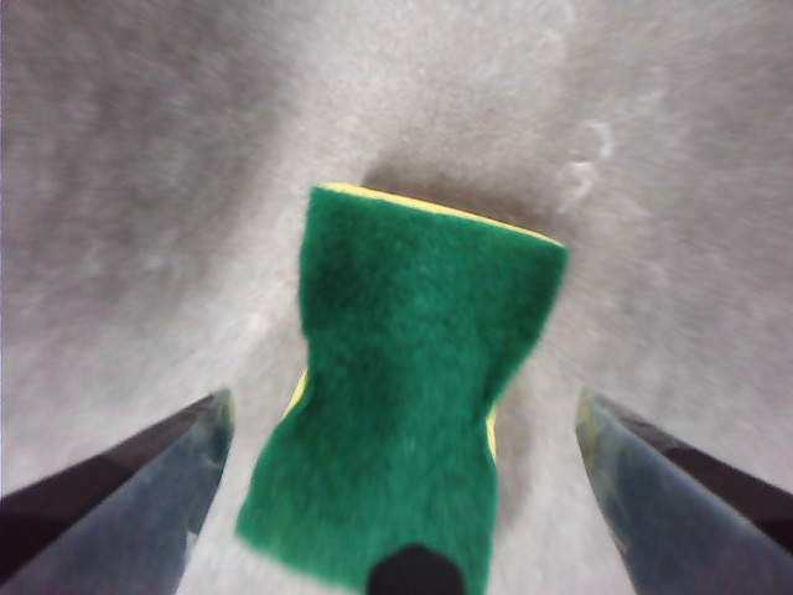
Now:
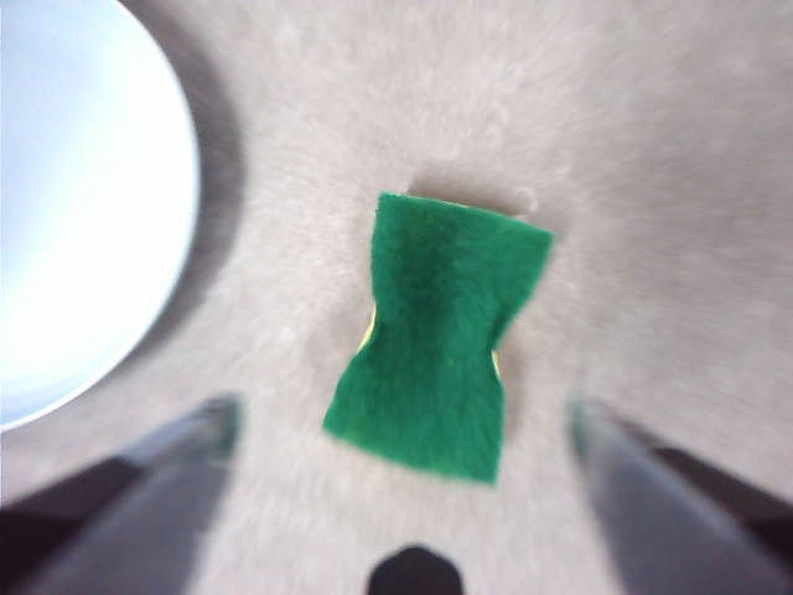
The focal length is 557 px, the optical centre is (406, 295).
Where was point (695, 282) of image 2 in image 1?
out of view
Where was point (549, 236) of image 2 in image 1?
moved
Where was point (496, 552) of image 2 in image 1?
out of view
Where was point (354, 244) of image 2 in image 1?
hidden
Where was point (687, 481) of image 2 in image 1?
on the gripper
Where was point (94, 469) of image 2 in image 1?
on the gripper
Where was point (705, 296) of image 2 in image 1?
out of view
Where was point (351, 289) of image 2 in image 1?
hidden
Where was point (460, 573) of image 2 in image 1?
out of view
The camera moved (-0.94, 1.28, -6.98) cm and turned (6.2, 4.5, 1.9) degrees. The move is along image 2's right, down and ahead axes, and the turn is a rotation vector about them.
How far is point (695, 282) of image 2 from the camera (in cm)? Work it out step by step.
In image 1: out of view, so can't triangulate
Depth by eye ≈ 24.1 cm
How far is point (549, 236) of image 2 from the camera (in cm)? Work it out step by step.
In image 1: it moved, so can't triangulate
Depth by eye ≈ 21.1 cm
